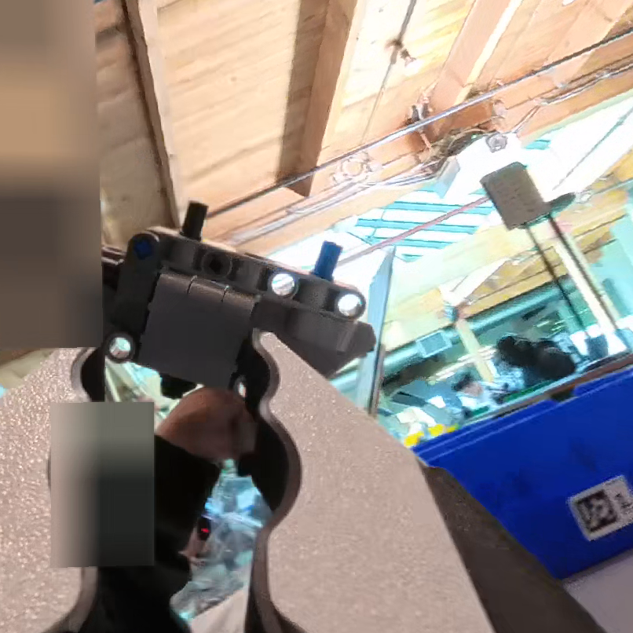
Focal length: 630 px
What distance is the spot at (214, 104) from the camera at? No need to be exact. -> 4572 millimetres.
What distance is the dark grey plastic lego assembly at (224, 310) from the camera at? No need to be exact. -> 144 millimetres.
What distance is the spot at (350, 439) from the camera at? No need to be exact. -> 100 millimetres.
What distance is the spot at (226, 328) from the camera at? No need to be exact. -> 146 millimetres.
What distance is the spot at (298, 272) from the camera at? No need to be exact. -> 153 millimetres.
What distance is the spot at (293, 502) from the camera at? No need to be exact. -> 85 millimetres.
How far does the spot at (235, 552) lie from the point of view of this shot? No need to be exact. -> 1044 millimetres.
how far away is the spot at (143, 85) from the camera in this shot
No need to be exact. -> 4002 millimetres.
